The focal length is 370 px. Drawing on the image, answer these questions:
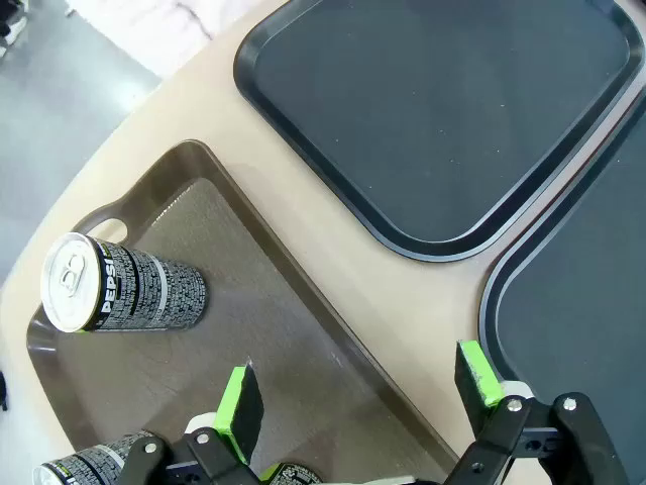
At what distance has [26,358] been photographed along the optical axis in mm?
308

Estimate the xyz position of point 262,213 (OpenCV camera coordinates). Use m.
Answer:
(-0.044, -0.025, 0.265)

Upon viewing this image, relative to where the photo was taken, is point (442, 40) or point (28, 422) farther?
point (28, 422)

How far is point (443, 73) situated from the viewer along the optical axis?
249mm

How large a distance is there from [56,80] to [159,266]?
1.655 metres

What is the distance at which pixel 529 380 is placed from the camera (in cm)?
20.9

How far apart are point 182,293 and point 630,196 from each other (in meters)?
0.334

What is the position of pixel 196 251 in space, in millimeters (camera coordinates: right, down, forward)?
(-97, 3, 270)

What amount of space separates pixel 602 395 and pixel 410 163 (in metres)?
0.224

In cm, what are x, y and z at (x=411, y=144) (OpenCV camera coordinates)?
(6.3, -7.2, 24.7)

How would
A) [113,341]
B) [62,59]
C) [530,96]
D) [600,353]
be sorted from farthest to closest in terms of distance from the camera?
[62,59] > [113,341] > [530,96] > [600,353]

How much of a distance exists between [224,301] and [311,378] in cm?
8.4

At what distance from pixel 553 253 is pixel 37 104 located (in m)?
1.879

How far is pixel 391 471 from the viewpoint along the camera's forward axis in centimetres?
22.0

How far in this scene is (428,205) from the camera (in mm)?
239

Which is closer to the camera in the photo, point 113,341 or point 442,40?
point 442,40

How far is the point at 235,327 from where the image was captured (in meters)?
0.255

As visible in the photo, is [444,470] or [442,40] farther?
[442,40]

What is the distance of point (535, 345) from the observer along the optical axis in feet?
0.696

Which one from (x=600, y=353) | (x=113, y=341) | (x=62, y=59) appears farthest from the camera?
(x=62, y=59)

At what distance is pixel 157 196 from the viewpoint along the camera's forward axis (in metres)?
0.278

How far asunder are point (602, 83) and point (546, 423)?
0.288 metres

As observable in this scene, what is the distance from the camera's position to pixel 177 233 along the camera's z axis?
27.6 cm
